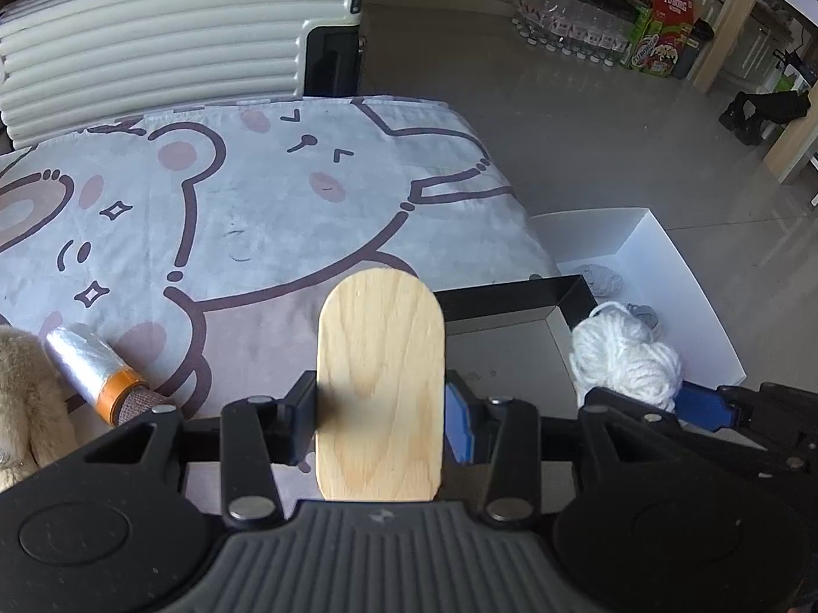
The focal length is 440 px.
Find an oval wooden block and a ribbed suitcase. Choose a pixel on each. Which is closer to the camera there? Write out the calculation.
Oval wooden block: pixel (380, 342), depth ≈ 14.2 cm
Ribbed suitcase: pixel (246, 17), depth ≈ 41.3 cm
Depths: 14.2 < 41.3
Closer: oval wooden block
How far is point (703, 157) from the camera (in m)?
1.016
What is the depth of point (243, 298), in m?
0.349
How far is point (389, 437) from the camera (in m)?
0.137
